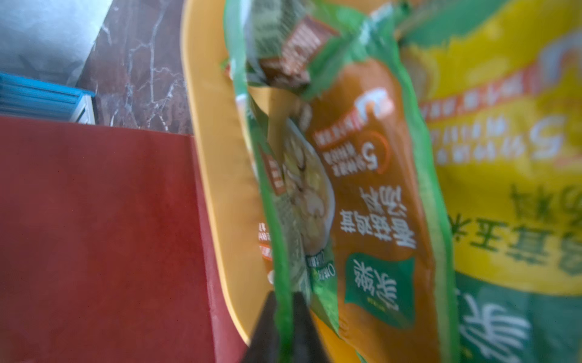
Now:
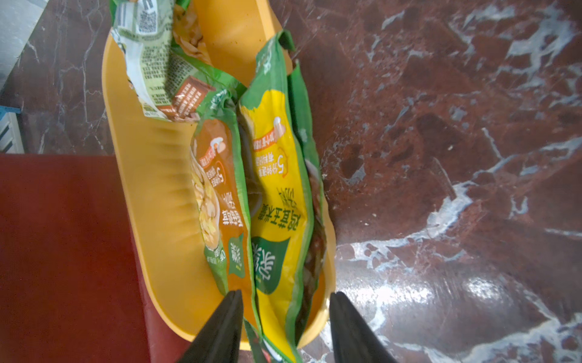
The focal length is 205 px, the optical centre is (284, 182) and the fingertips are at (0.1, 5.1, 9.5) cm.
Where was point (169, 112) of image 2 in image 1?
[274, 67]
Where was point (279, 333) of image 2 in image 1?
out of view
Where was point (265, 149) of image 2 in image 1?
[477, 112]
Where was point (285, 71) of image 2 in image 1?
out of view
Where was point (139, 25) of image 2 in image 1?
out of view
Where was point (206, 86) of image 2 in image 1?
[327, 27]
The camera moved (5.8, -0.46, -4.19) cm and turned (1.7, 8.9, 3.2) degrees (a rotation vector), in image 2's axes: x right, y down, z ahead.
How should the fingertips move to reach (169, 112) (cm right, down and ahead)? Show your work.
Same point in image 1: (274, 67)
Lens distortion: small
Without the rotation = (274, 67) rotated by (-1.7, -8.9, -3.2) degrees = (236, 74)
Disparity in x = 236 − 169 = 67 px
Pixels from centre = 236 − 284 = -48 px
Depth = (focal length × move right − pixels from centre × move ahead) / disparity = (205 × 5.8 − (-48) × (-4.19)) / 67 = (1189 − 201.12) / 67 = 987.88 / 67 = 14.7 cm
Right of the camera ≈ -8.2 cm
Down from the camera ≈ -4.8 cm
From the fingertips = (right, down, depth) − fingertips = (-8.2, -4.8, 14.7) − (0.1, 5.1, 9.5) = (-8.3, -9.9, 5.2) cm
Between the fingers? no
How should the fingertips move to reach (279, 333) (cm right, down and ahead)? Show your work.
Same point in image 1: out of view, so can't triangulate
Depth ≈ 10.1 cm
Right of the camera ≈ -0.2 cm
Down from the camera ≈ 7.0 cm
From the fingertips = (right, down, depth) − fingertips = (-0.2, 7.0, 10.1) − (0.1, 5.1, 9.5) = (-0.3, 1.9, 0.6) cm
Between the fingers? no
